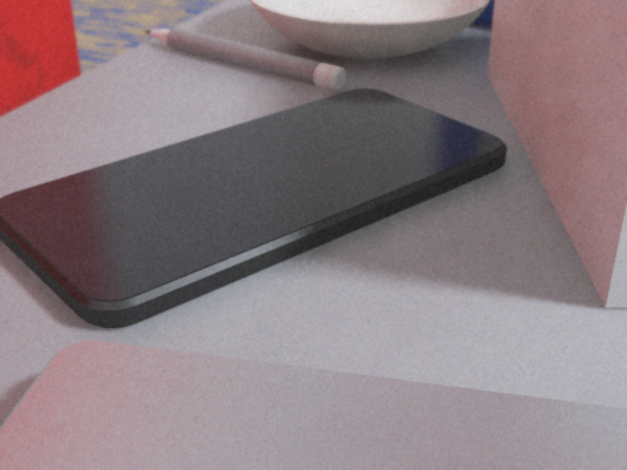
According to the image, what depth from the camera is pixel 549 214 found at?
27.1 centimetres

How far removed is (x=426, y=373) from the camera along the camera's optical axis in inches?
8.03

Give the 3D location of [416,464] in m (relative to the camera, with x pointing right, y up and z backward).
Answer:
(0.019, -0.043, -0.162)

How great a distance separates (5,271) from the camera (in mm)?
242

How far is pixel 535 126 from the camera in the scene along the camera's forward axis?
0.975 feet

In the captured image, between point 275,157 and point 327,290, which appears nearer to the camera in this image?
point 327,290

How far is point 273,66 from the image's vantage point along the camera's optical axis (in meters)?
0.375

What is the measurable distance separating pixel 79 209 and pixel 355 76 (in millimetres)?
163

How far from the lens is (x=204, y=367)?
187 mm

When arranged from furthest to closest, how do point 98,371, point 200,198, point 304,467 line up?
point 200,198
point 98,371
point 304,467

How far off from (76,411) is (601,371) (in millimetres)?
119

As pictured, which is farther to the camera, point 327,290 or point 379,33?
point 379,33

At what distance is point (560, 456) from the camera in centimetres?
16.4

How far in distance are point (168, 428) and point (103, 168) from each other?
131 millimetres

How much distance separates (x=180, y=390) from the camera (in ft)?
0.592

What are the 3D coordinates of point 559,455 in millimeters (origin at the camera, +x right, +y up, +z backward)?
(47, -42, -164)

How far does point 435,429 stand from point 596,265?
87mm
